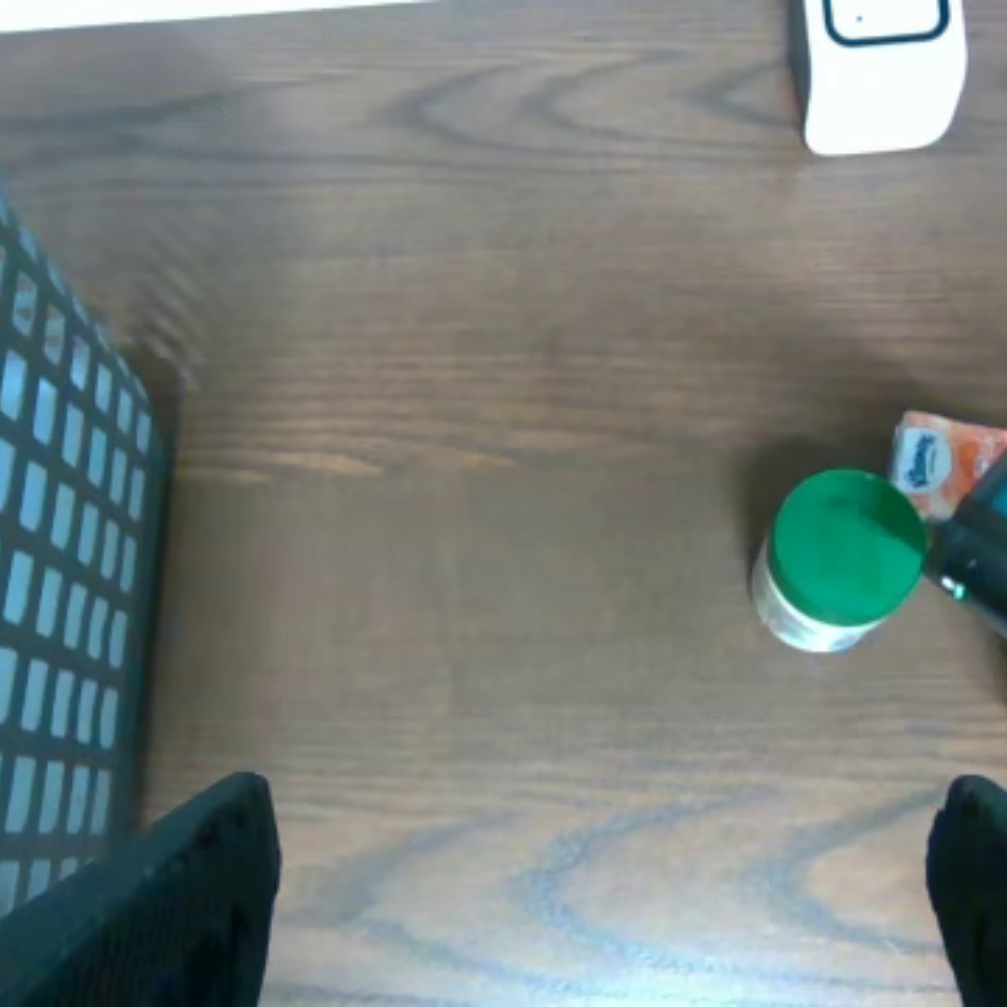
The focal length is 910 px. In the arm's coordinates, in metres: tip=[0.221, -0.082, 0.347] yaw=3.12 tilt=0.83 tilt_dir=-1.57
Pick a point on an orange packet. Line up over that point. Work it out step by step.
Orange packet: pixel (946, 451)
Where the gripper would land: (602, 851)
Offset right in the image ≈ 0.174 m
Offset up in the image ≈ 0.193 m
Image right, in the arm's axes = (cos(yaw), sin(yaw)) = (cos(3.12), sin(3.12)) = (-1.000, 0.022)
Image up, in the arm's axes = (-sin(yaw), cos(yaw)) = (-0.022, -1.000)
Move = offset right × image right + offset up × image up = 0.174 × (-1.000, 0.022) + 0.193 × (-0.022, -1.000) = (-0.178, -0.189) m
New position = tip + move = (0.221, -0.082) + (-0.178, -0.189) = (0.043, -0.271) m
Distance to move = √((-0.178)² + (-0.189)²) = 0.260 m
Lined up to begin with (within 0.02 m)? 0.260 ≥ 0.02, so no
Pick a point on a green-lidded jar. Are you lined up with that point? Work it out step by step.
Green-lidded jar: pixel (834, 572)
Where the gripper would land: (602, 851)
Offset right in the image ≈ 0.097 m
Offset up in the image ≈ 0.111 m
Image right, in the arm's axes = (cos(yaw), sin(yaw)) = (cos(3.12), sin(3.12)) = (-1.000, 0.022)
Image up, in the arm's axes = (-sin(yaw), cos(yaw)) = (-0.022, -1.000)
Move = offset right × image right + offset up × image up = 0.097 × (-1.000, 0.022) + 0.111 × (-0.022, -1.000) = (-0.099, -0.109) m
New position = tip + move = (0.221, -0.082) + (-0.099, -0.109) = (0.122, -0.191) m
Distance to move = √((-0.099)² + (-0.109)²) = 0.147 m
Lined up (within 0.02 m)? 0.147 ≥ 0.02, so no
